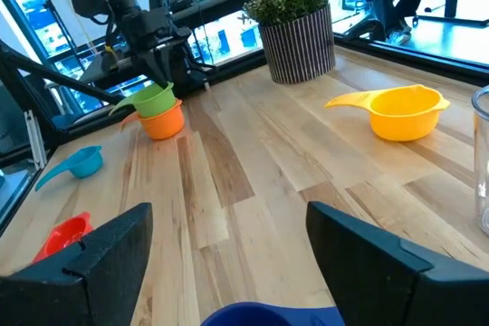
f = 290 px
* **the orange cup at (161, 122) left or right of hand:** left
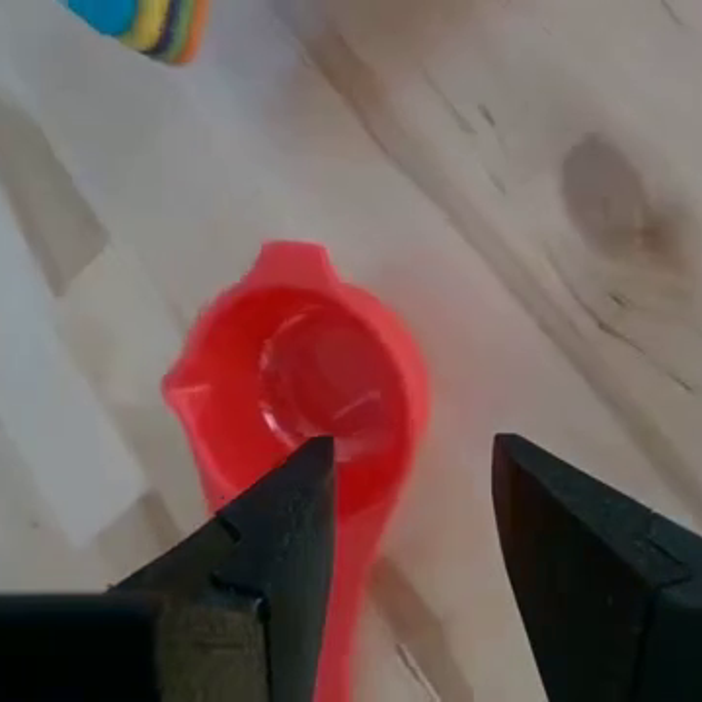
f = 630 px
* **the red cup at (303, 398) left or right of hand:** left
